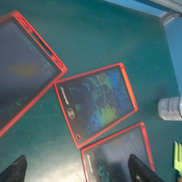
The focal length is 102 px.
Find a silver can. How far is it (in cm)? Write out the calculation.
Pixel: (175, 109)
Endpoints: (175, 96), (175, 120)
Span in pixels = 120 - 96 = 24 px
True span ~ 7.1 cm
Distance = focal length * true span / span in pixels = 102 * 7.1 / 24 = 30.2 cm
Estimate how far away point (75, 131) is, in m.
0.222
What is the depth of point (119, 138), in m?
0.267
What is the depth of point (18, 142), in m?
0.179
